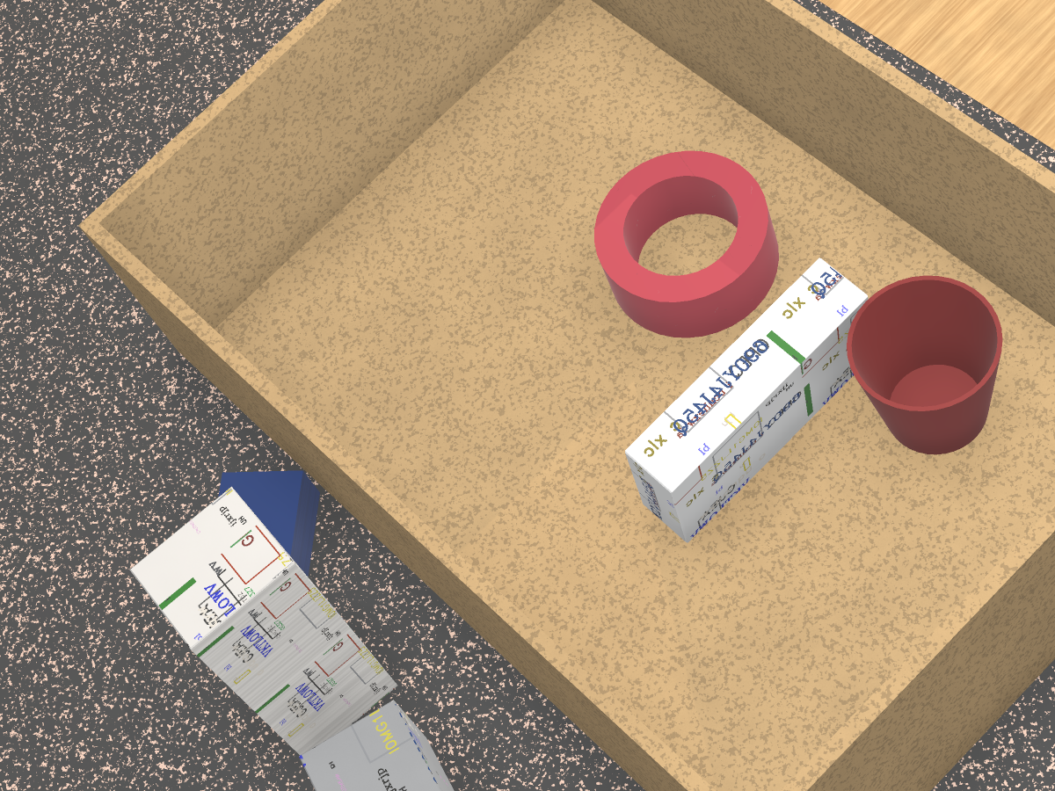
The surface at [2, 159] lies at roughly 1.7 metres from the camera.
From the lens, the cup at [927, 360] is about 1.4 metres away.
Taking depth into account, the cup at [927, 360] and the surface at [2, 159] are 0.7 metres apart.
As for the surface at [371, 106] and the box at [747, 402], the farther away is the surface at [371, 106].
When the surface at [982, 659] and the surface at [226, 281] are compared by distance to the camera, the closer is the surface at [982, 659].
The surface at [408, 324] is at a depth of 1.5 metres.
Along the camera's viewing axis, the surface at [675, 33] is 1.5 metres out.
From where the picture was taken, the surface at [652, 586] is about 1.4 metres away.
